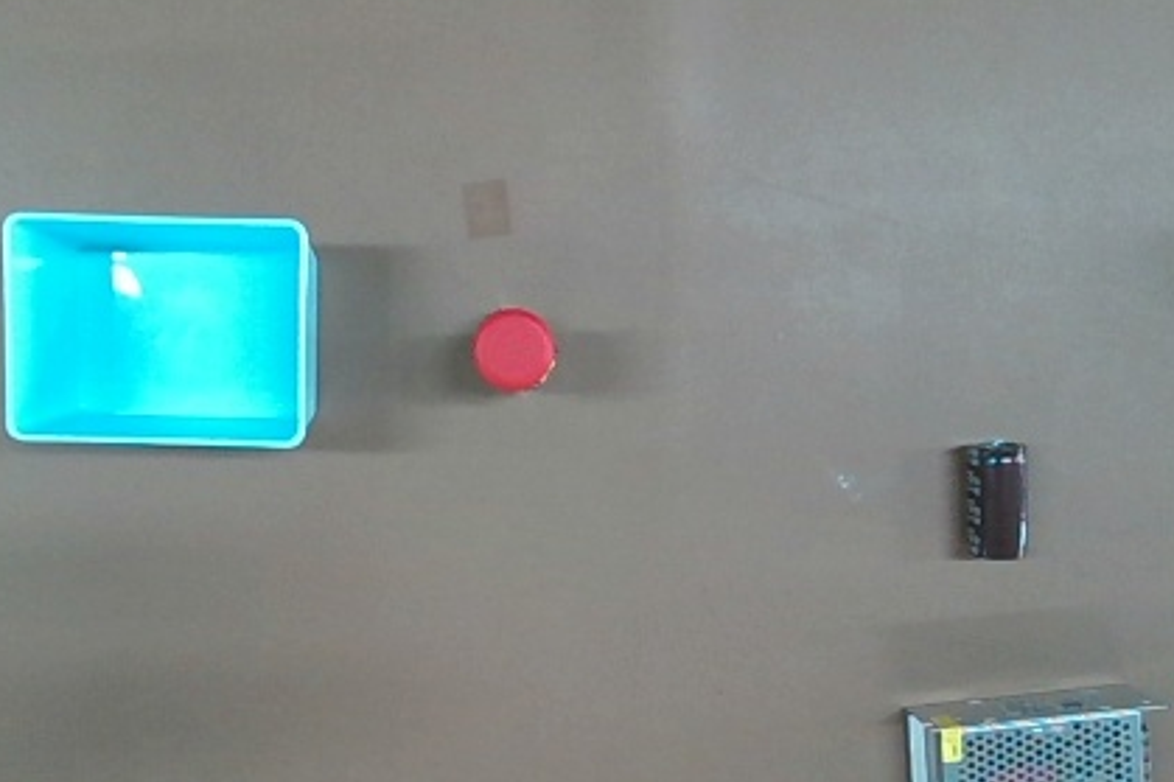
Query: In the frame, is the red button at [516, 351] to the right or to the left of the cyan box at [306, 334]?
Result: right
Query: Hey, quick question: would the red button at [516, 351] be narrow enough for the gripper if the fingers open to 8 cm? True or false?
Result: true
